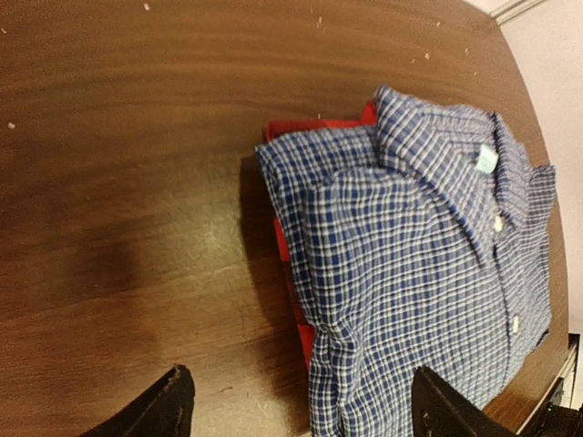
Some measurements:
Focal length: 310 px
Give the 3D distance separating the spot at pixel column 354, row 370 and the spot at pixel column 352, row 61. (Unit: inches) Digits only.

9.1

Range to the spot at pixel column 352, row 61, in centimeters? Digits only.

23.2

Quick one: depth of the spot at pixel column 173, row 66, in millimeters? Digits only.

168

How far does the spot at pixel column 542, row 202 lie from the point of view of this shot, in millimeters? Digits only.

231

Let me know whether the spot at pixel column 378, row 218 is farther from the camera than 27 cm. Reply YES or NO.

NO

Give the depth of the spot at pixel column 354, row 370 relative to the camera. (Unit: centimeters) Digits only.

13.5

